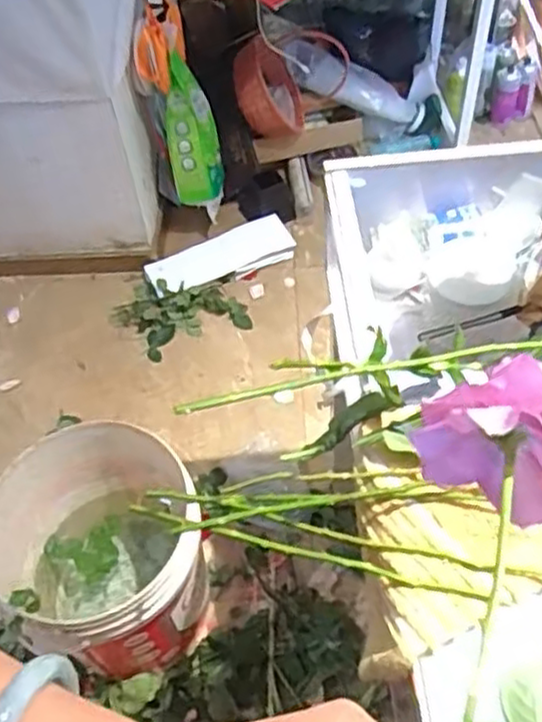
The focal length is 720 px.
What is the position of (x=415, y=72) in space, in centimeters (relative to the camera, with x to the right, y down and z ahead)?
(40.0, -79.9, 192.9)

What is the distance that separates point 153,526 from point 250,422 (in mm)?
287

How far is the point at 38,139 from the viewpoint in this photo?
1467 mm

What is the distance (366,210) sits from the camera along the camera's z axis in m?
0.86

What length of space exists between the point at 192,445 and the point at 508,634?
1.02 meters

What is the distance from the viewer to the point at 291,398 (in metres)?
1.49

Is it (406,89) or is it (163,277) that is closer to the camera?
(163,277)

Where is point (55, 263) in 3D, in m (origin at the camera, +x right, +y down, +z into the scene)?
(-0.522, -0.239, 1.742)

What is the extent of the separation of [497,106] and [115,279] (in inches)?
45.75

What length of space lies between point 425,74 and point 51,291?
1.15 metres

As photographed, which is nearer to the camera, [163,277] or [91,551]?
[91,551]

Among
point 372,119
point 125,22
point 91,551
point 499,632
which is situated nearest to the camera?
point 499,632

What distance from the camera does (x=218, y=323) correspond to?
1.64 meters

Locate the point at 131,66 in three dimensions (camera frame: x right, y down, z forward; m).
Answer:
(-0.303, -0.640, 1.517)

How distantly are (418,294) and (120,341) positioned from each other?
0.93 m

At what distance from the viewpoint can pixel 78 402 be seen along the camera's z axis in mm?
1575

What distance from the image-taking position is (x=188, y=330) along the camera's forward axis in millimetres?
1635

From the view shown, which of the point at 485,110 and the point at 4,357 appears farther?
the point at 485,110

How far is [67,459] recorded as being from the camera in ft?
3.74

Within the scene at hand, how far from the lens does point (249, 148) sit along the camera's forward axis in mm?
1795

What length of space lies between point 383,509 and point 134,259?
1282mm

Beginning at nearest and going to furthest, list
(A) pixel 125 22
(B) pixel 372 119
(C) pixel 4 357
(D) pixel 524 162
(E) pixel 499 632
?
(E) pixel 499 632 → (D) pixel 524 162 → (A) pixel 125 22 → (C) pixel 4 357 → (B) pixel 372 119

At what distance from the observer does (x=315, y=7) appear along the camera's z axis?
2.09 meters
